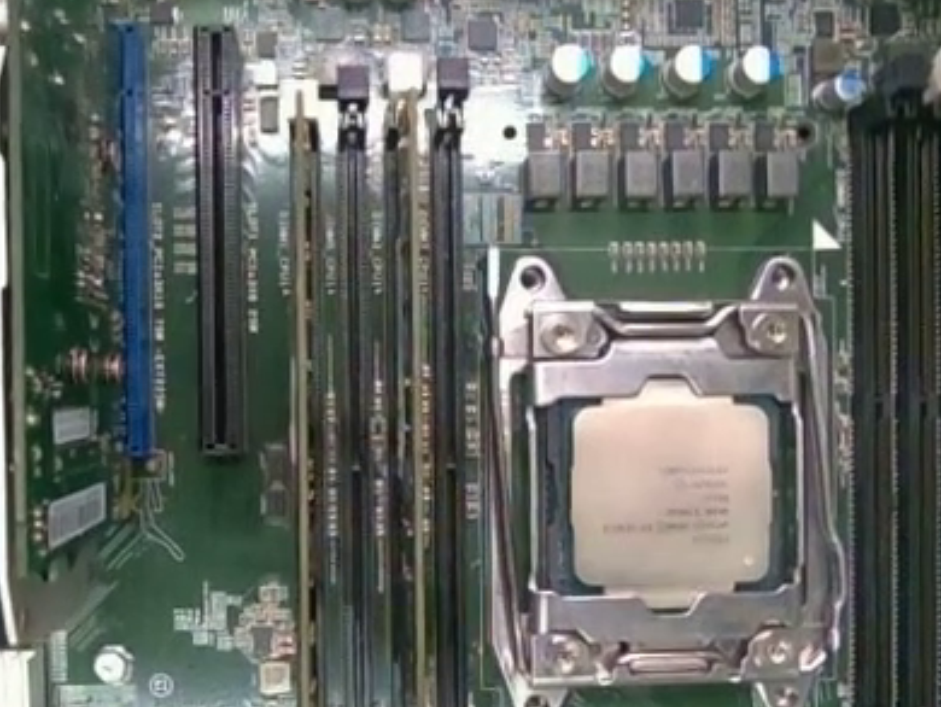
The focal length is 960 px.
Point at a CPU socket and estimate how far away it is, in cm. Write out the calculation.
Pixel: (667, 493)
Endpoints: (658, 302), (669, 681)
Apparent size = √((669 - 658)² + (681 - 302)²) = 379 px
Physical size ≈ 8.3 cm
Distance from the camera = focal length · physical size / apparent size = 960 · 8.3 / 379 = 21.0 cm
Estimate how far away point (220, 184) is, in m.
0.204
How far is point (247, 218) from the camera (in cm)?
20.8
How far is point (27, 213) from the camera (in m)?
0.139
